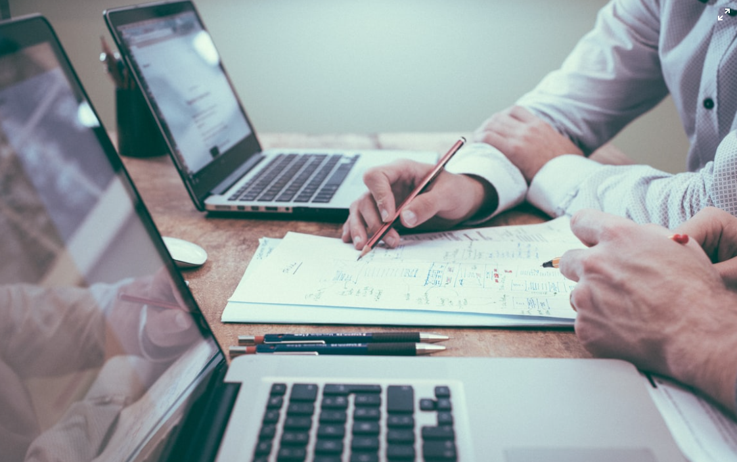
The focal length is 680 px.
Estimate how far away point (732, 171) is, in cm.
55.9
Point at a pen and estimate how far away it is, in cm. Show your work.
Location: (339, 348)
Edge pixels: (228, 350), (444, 348)
Apparent size = √((444 − 228)² + (350 − 348)²) = 216 px
Real size ≈ 14.2 cm
Distance = focal length × real size / apparent size = 680 × 14.2 / 216 = 44.7 cm
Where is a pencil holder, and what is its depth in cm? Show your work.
Location: (136, 126)
Edge pixels: (122, 89), (148, 156)
Apparent size = √((148 − 122)² + (156 − 89)²) = 72 px
Real size ≈ 9.0 cm
Distance = focal length × real size / apparent size = 680 × 9.0 / 72 = 85.0 cm
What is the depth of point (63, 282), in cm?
36.3
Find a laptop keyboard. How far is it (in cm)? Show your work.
Location: (297, 179)
Edge pixels: (229, 198), (357, 160)
Apparent size = √((357 − 229)² + (198 − 160)²) = 134 px
Real size ≈ 14.5 cm
Distance = focal length × real size / apparent size = 680 × 14.5 / 134 = 73.6 cm
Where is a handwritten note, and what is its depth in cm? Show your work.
Location: (422, 272)
Edge pixels: (242, 280), (569, 280)
Apparent size = 569 − 242 = 327 px
Real size ≈ 25.9 cm
Distance = focal length × real size / apparent size = 680 × 25.9 / 327 = 53.9 cm
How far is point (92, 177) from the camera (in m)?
0.391
